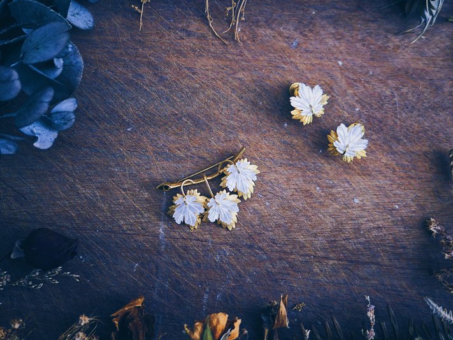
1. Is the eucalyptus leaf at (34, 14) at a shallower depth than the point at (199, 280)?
yes
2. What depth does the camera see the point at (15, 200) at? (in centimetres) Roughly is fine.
approximately 27 centimetres
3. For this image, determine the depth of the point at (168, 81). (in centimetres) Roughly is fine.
approximately 28 centimetres
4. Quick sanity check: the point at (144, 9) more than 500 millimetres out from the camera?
no
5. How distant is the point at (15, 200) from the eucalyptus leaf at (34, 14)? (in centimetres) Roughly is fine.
approximately 12 centimetres
